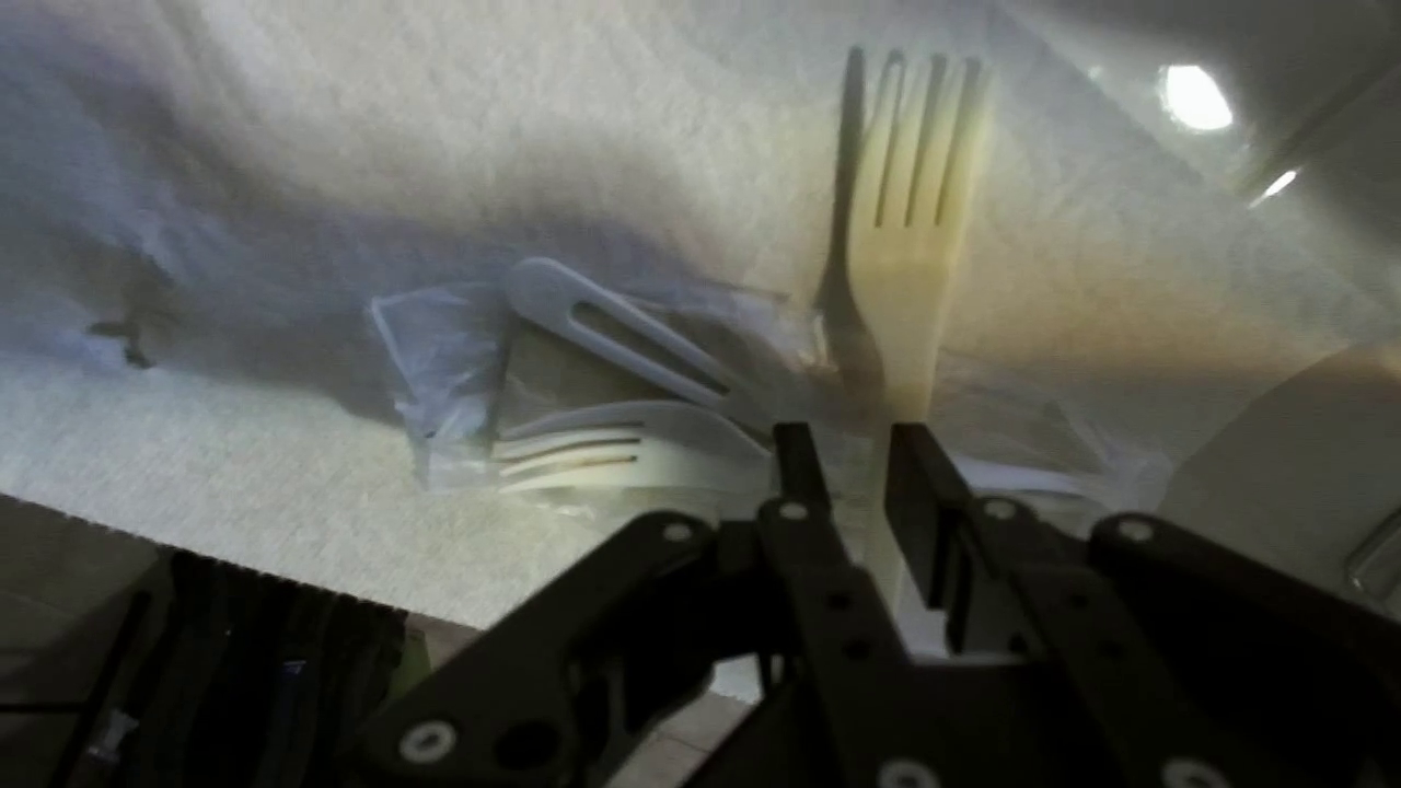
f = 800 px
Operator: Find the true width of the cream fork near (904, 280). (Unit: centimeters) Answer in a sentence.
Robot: The cream fork near (904, 280) is approximately 2.1 centimeters in width.
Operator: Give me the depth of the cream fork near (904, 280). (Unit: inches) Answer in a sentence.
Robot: The distance between the lens and the cream fork near (904, 280) is 5.7 inches.
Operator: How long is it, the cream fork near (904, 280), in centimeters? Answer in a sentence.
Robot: At full length, the cream fork near (904, 280) measures close to 5.2 centimeters.
